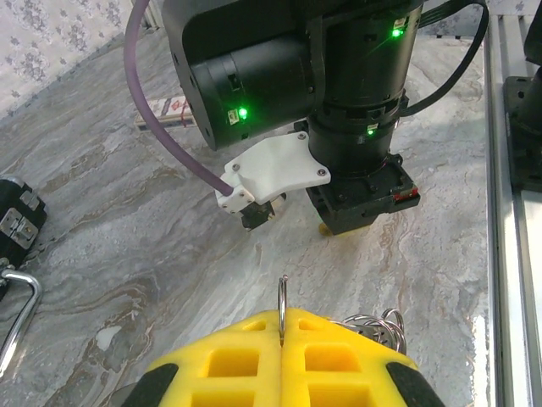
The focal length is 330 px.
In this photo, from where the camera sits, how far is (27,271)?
33.7cm

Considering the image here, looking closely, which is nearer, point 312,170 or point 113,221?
point 312,170

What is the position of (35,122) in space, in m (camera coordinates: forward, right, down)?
(0.528, -0.386, -0.131)

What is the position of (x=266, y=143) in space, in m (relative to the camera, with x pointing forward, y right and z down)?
(0.245, -0.006, -0.044)

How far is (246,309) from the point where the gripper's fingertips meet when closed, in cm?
19.9

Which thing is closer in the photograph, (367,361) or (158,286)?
(367,361)

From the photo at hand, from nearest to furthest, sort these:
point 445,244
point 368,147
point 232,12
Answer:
point 232,12 → point 368,147 → point 445,244

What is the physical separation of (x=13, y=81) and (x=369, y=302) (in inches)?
26.44

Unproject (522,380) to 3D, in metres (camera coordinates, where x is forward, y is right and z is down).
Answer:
(0.224, 0.168, 0.120)

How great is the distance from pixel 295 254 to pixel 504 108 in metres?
0.329

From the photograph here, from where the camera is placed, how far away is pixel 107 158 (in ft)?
1.450

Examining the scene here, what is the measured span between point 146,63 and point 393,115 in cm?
55.9

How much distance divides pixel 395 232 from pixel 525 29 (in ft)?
1.537

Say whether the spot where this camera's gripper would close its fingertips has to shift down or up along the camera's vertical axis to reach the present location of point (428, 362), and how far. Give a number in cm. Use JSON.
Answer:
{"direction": "down", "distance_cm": 7.9}

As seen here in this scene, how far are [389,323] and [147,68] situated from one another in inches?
22.90

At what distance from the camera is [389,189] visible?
22.2 cm

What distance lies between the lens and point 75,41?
65.5 cm

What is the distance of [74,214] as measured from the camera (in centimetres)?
38.2

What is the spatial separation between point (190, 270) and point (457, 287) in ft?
0.767

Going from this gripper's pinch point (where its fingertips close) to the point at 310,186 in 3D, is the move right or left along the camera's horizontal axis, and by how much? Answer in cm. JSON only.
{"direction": "right", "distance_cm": 2.2}

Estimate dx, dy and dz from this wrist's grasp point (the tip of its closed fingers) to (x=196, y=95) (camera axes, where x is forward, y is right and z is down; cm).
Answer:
(5.4, -3.6, -8.3)

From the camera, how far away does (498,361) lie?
9.18 inches

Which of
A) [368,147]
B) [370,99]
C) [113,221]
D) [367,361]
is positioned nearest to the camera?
[367,361]

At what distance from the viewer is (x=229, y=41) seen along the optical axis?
0.138 meters

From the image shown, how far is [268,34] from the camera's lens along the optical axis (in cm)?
14.3

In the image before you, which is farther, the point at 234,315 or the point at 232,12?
the point at 234,315

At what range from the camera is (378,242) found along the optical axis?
0.307m
